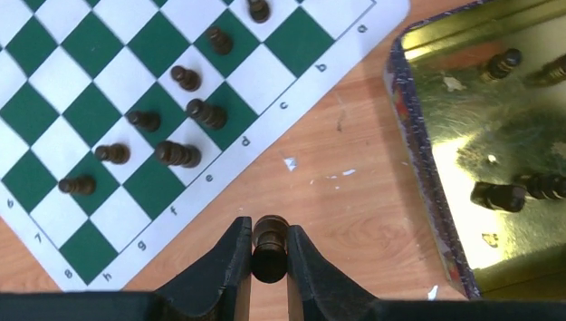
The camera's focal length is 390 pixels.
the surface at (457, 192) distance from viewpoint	0.263 m
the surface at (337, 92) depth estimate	0.277 m
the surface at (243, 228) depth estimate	0.131 m
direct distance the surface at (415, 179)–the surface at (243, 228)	0.172 m
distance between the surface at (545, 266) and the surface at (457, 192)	0.074 m
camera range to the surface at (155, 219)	0.287 m
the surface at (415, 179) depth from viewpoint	0.268 m
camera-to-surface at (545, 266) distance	0.256 m
